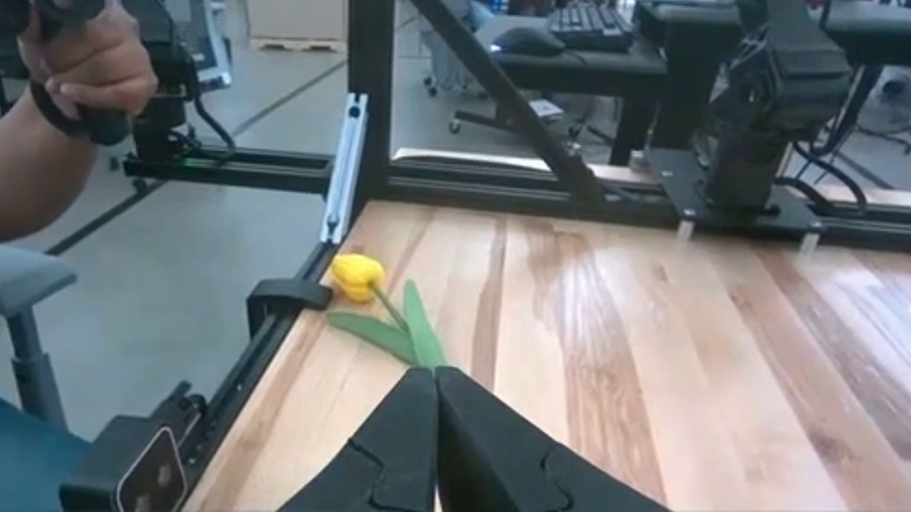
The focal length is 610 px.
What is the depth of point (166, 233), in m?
2.406
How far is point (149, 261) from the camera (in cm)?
220.2
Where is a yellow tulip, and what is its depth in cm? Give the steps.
Position in the image: (358, 278)
Edges: (331, 269), (380, 286)
Span in pixels = √((380 − 331)² + (286 − 269)²) = 52 px
Physical span ≈ 3.9 cm
Depth = focal length × physical span / span in pixels = 610 × 3.9 / 52 = 45.8 cm
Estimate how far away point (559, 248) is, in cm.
54.2
